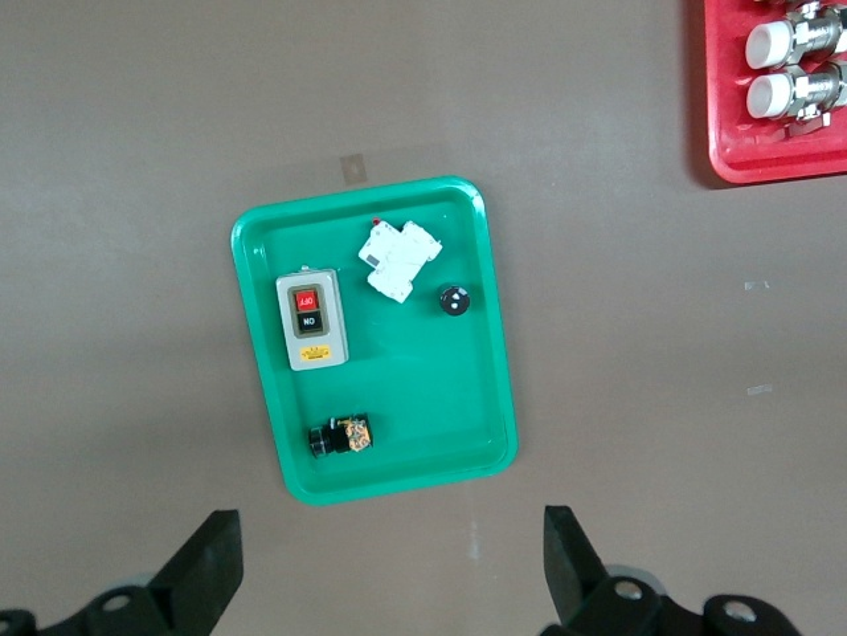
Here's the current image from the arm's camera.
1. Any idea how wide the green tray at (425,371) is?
Around 10.3 inches.
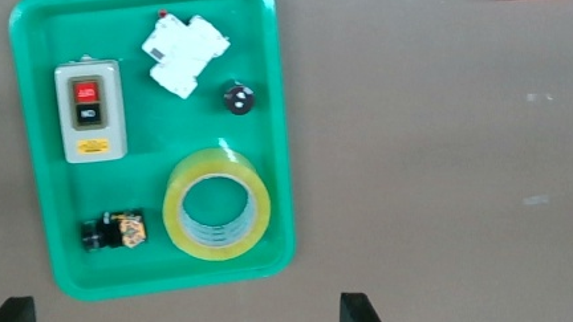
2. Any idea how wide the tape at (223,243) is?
Around 4.3 inches.
